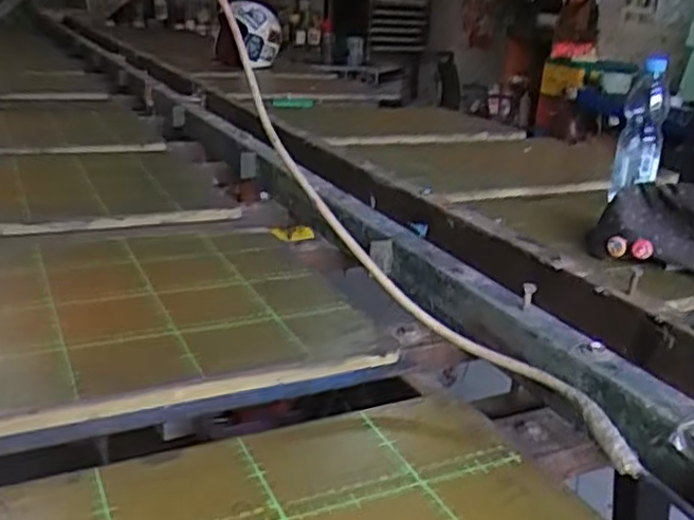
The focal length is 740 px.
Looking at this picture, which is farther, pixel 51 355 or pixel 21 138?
pixel 21 138

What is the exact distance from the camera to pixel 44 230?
1000 mm

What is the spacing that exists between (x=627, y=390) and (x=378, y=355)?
229 millimetres

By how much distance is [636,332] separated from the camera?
72.2 centimetres

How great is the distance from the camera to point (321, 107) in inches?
91.29

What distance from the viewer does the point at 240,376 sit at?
2.101ft

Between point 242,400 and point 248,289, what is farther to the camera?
point 248,289

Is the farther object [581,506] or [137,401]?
[137,401]

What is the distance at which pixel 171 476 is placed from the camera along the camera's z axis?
507 millimetres

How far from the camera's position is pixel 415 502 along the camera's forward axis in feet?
1.623

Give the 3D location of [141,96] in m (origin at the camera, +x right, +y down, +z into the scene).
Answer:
(-0.536, -0.426, 1.927)

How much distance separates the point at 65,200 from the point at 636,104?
920 mm

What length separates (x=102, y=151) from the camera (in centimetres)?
146.2

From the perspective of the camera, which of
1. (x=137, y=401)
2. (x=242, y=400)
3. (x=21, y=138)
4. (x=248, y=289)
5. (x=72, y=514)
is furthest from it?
(x=21, y=138)

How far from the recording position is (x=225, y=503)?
0.480m

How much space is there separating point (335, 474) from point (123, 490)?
0.143 m

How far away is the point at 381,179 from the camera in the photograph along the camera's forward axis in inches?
46.60

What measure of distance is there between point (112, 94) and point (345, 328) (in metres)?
1.517

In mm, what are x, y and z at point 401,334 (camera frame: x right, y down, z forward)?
(56, 77, 765)

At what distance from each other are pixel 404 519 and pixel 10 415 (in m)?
0.310

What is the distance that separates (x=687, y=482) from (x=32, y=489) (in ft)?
1.476

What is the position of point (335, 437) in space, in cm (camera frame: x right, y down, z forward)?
(-0.8, 13.5, 56.2)

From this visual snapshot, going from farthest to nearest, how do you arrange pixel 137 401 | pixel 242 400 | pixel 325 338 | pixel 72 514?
pixel 325 338 → pixel 242 400 → pixel 137 401 → pixel 72 514
